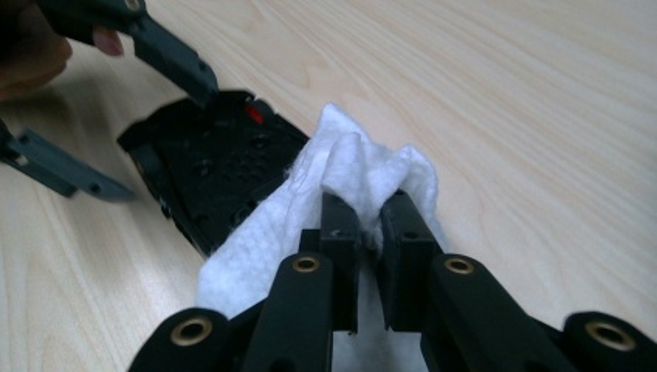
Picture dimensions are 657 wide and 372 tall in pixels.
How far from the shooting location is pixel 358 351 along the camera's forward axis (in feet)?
0.29

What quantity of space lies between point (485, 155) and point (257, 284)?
0.14 meters

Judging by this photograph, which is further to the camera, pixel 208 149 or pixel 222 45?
pixel 222 45

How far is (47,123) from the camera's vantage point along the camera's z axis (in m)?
0.20

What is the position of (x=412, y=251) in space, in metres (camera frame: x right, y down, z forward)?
(0.018, 0.014, 0.072)

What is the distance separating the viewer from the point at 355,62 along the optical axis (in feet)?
0.73

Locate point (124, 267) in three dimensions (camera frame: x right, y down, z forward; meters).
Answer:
(-0.092, 0.037, 0.151)

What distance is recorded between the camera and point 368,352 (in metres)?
0.09

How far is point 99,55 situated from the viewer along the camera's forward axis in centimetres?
24.0

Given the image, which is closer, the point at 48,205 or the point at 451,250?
the point at 451,250

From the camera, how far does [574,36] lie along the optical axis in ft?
0.75

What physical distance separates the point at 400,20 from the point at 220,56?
0.13 m

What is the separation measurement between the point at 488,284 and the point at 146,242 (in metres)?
0.15

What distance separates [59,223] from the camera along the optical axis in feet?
0.54

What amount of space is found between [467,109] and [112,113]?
0.21 meters

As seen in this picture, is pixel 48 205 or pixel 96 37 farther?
pixel 48 205

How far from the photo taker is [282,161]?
144mm
